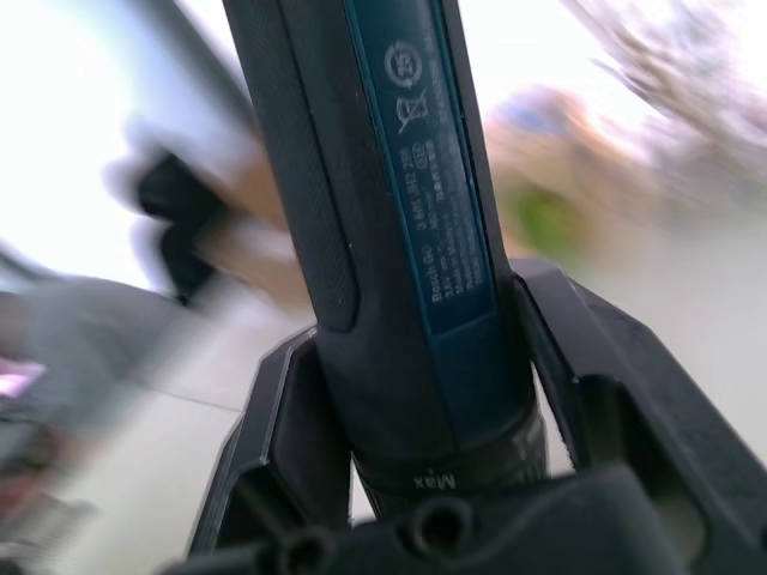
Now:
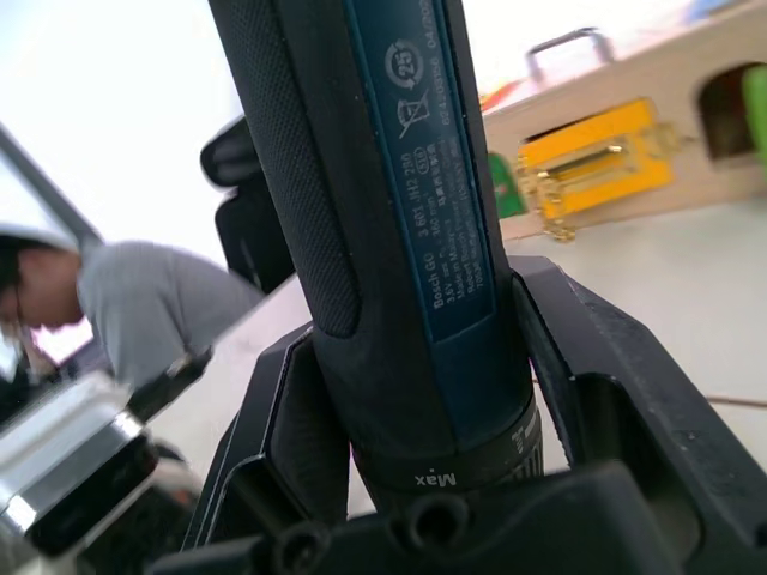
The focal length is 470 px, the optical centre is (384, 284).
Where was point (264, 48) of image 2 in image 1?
on the gripper
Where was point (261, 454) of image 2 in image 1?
on the gripper
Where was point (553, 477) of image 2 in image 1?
on the gripper
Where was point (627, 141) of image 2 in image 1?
hidden
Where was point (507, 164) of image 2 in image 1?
hidden
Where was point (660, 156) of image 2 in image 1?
hidden
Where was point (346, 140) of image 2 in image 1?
on the gripper
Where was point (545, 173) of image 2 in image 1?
hidden
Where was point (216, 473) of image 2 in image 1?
on the gripper
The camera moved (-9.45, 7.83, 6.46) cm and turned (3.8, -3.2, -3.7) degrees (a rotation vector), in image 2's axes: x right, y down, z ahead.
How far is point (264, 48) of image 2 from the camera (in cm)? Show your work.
Match in image 1: it moves with the camera, so can't triangulate
Depth ≈ 5.7 cm
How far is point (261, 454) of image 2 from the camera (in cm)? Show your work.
Match in image 1: it moves with the camera, so can't triangulate
Depth ≈ 6.0 cm
